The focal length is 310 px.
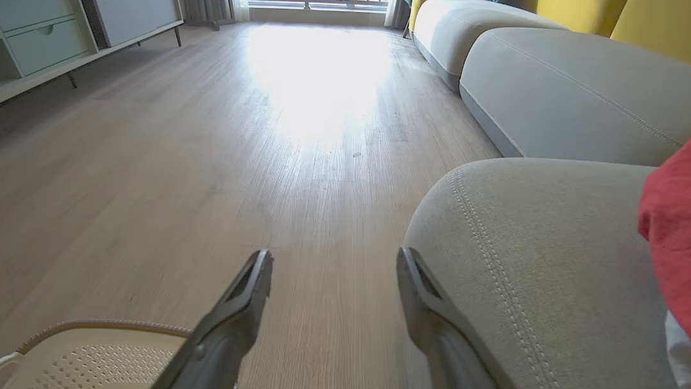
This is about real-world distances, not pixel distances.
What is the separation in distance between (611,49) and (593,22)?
0.600 m

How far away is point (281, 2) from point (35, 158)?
274.9 centimetres

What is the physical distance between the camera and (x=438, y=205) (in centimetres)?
38.8

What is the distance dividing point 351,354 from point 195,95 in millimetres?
1420

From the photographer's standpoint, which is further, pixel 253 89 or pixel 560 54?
pixel 253 89

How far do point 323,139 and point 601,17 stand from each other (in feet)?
4.239

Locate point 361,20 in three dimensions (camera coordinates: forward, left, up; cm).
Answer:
(318.4, -15.6, 174.0)

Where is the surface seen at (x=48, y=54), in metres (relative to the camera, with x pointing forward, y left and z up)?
(1.182, 1.192, 0.566)

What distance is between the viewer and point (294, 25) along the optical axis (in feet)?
9.868

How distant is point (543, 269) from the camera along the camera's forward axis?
25.5cm

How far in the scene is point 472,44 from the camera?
145.0 cm

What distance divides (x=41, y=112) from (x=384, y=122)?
1.491 metres

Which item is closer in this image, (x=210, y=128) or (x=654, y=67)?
(x=654, y=67)

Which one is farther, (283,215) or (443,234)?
(283,215)

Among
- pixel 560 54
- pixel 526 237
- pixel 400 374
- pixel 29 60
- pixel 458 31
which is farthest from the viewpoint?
pixel 458 31

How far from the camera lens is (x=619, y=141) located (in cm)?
61.0

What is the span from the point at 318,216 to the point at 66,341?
560mm

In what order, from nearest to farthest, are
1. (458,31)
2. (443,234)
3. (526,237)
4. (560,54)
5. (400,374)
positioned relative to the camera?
(526,237), (443,234), (400,374), (560,54), (458,31)

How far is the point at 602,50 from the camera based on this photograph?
944 millimetres

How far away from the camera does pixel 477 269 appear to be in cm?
28.7

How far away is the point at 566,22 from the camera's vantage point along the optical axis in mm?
1535

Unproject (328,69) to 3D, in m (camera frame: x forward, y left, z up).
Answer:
(1.897, 0.104, 0.746)

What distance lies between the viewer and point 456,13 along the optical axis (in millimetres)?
1644
